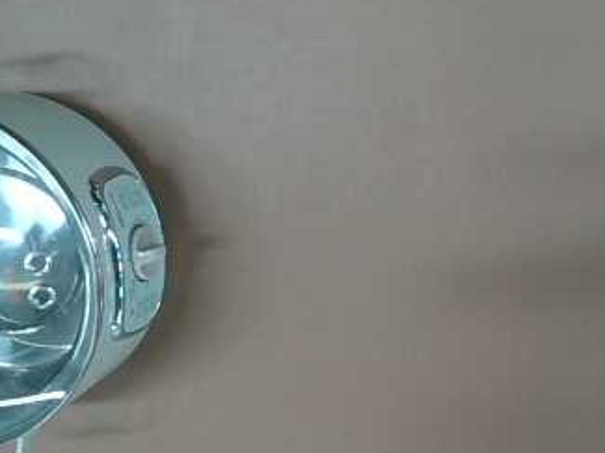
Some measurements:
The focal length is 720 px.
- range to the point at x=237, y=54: 58.1 centimeters
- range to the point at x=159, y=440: 64.8 centimeters
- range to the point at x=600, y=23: 53.4 centimeters
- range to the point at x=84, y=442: 66.0 centimeters
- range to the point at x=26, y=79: 61.1 centimeters
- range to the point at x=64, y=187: 48.4 centimeters
